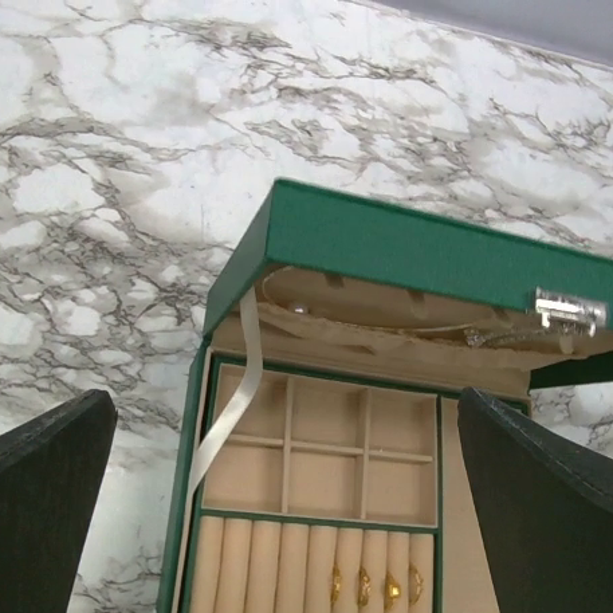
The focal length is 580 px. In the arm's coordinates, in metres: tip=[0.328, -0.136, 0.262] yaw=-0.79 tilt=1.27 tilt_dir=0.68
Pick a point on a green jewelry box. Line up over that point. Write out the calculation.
Green jewelry box: pixel (388, 305)
Where the gripper would land: (190, 485)
Offset right in the picture ~ 0.077 m
Offset up in the picture ~ 0.076 m
Picture right, in the arm's axes = (cos(yaw), sin(yaw)) = (cos(-0.79), sin(-0.79)) = (0.704, -0.710)
Picture up, in the arm's axes = (-sin(yaw), cos(yaw)) = (0.710, 0.704)
Move = offset right * picture right + offset up * picture up = 0.077 * (0.704, -0.710) + 0.076 * (0.710, 0.704) = (0.108, -0.001) m
Target = tip + move = (0.328, -0.136) + (0.108, -0.001) = (0.436, -0.137) m
Distance to move = sqrt(0.108**2 + (-0.001)**2) = 0.108 m
Lined up already (within 0.02 m)? 0.108 >= 0.02, so no
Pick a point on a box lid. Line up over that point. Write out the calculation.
Box lid: pixel (333, 234)
Where the gripper would land: (190, 485)
Offset right in the picture ~ 0.023 m
Offset up in the picture ~ 0.067 m
Picture right, in the arm's axes = (cos(yaw), sin(yaw)) = (cos(-0.79), sin(-0.79)) = (0.704, -0.710)
Picture up, in the arm's axes = (-sin(yaw), cos(yaw)) = (0.710, 0.704)
Move = offset right * picture right + offset up * picture up = 0.023 * (0.704, -0.710) + 0.067 * (0.710, 0.704) = (0.064, 0.031) m
Target = tip + move = (0.328, -0.136) + (0.064, 0.031) = (0.392, -0.105) m
Distance to move = sqrt(0.064**2 + 0.031**2) = 0.071 m
Lined up already (within 0.02 m)? 0.071 >= 0.02, so no
